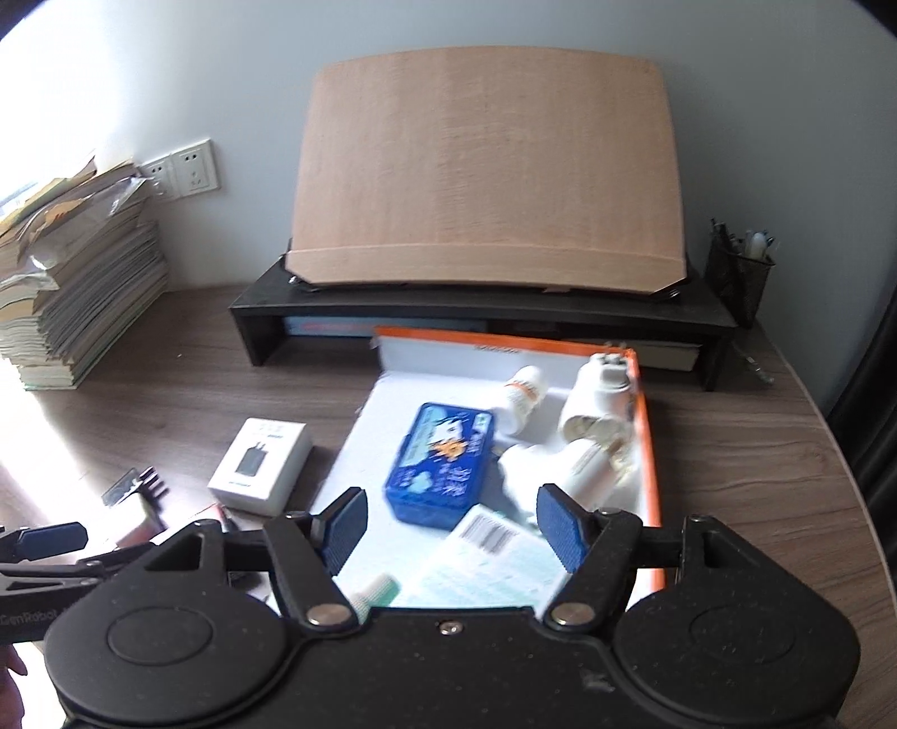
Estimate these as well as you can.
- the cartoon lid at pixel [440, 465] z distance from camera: 27 cm.
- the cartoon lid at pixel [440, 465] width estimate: 6 cm.
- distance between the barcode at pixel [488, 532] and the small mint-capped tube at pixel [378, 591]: 7 cm.
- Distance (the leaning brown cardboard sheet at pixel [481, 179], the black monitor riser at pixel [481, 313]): 13 cm.
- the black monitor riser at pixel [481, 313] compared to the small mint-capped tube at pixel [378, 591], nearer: The small mint-capped tube.
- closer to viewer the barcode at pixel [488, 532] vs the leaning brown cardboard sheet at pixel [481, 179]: The barcode.
